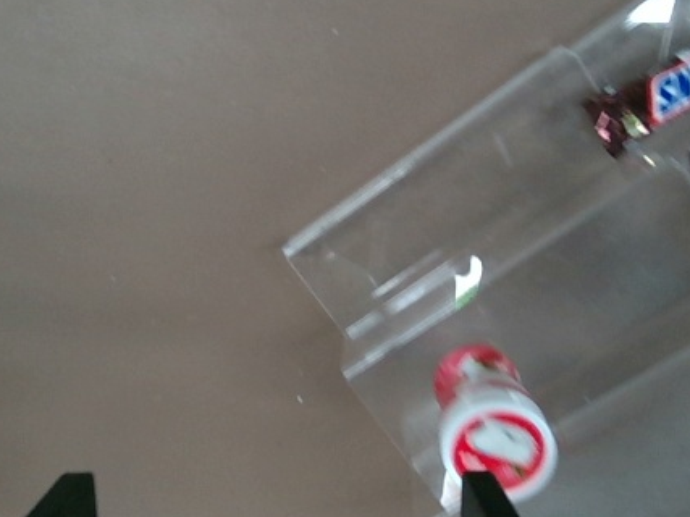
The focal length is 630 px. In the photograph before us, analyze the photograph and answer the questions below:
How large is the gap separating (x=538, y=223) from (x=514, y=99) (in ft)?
0.291

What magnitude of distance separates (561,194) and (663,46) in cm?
11.5

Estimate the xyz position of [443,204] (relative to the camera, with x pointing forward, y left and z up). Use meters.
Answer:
(0.450, -0.070, 0.039)

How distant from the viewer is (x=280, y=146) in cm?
44.9

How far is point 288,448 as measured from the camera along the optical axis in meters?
0.503

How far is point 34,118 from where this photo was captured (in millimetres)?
457

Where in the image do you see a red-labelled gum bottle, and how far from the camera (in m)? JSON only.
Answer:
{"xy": [495, 425], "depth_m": 0.304}

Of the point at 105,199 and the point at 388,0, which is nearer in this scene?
the point at 388,0

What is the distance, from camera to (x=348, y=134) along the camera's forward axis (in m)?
0.444

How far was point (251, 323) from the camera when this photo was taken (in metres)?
0.481

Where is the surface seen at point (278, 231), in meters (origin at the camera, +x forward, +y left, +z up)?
(0.463, 0.050, 0.020)

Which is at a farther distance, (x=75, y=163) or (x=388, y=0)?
(x=75, y=163)

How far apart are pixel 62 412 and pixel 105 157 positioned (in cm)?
21.9

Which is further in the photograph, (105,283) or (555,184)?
(105,283)

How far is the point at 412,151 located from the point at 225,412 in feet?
0.833

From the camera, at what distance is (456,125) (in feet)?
1.436

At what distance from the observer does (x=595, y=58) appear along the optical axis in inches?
16.61

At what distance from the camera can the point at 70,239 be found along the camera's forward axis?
18.75 inches
